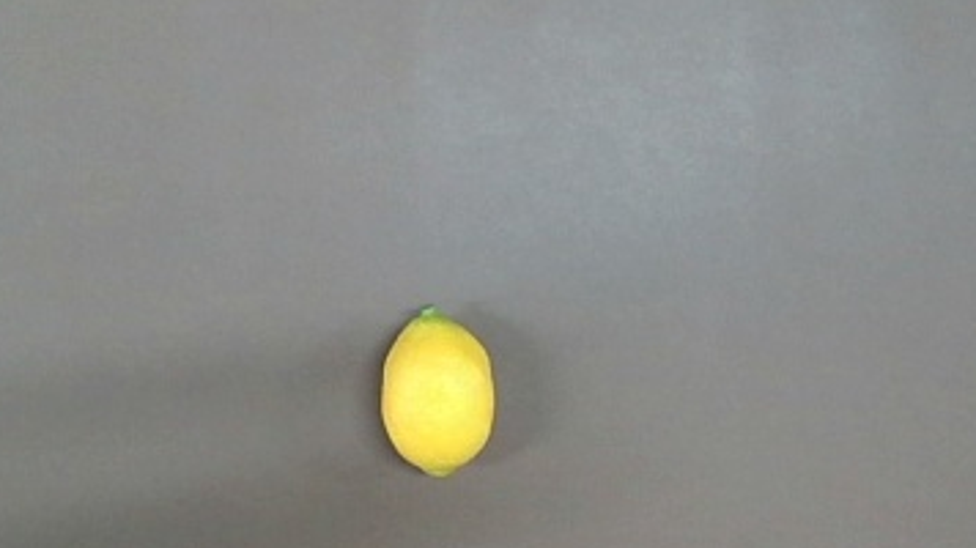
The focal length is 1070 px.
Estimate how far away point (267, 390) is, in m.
0.61
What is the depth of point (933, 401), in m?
0.63
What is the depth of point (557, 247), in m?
0.61
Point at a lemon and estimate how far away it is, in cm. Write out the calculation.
Location: (437, 395)
Endpoints: (437, 310), (437, 475)
Apparent span = 475 - 310 = 165 px
Real span ≈ 9.0 cm
Distance = focal length · real span / apparent span = 1070 · 9.0 / 165 = 58.4 cm
